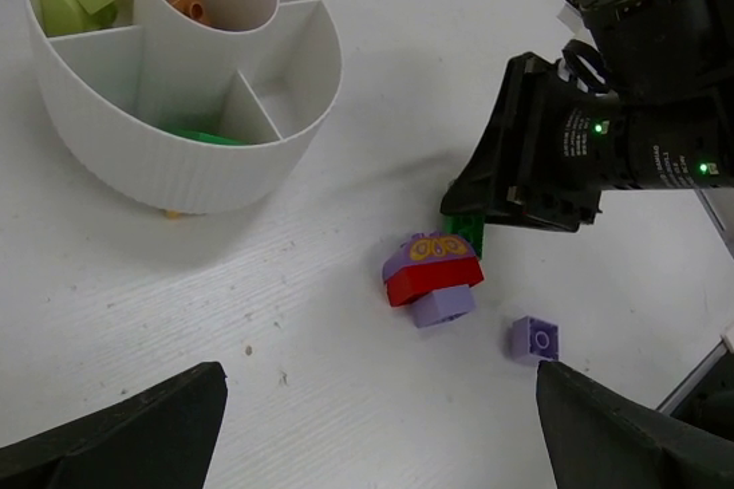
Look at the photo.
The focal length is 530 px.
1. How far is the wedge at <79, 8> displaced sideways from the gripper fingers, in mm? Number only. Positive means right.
-150
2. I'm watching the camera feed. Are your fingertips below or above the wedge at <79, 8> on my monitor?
below
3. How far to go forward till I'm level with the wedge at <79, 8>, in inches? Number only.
7.8
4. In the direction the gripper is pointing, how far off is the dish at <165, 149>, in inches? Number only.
5.0
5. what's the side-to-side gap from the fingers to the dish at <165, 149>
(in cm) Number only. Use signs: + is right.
-10.0
